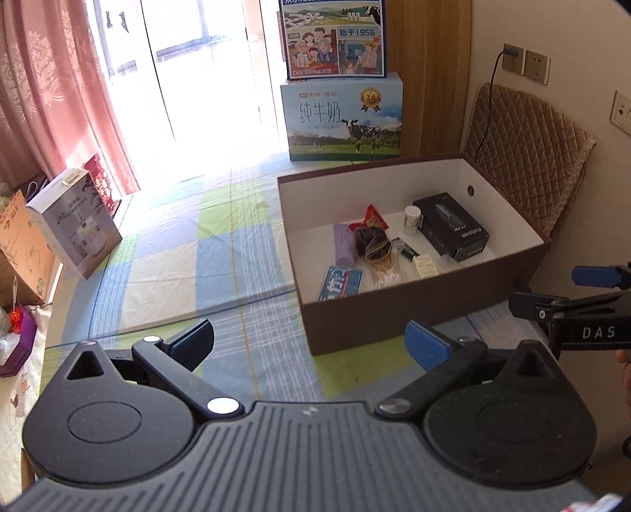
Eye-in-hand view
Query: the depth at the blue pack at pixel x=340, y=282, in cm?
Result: 38.9
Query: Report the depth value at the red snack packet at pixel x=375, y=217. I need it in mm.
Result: 473
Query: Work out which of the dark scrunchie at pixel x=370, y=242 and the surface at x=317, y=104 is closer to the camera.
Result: dark scrunchie at pixel x=370, y=242
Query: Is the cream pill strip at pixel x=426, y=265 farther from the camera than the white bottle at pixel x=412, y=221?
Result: No
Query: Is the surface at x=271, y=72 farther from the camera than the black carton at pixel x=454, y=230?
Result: Yes
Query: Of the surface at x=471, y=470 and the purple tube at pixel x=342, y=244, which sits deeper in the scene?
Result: purple tube at pixel x=342, y=244
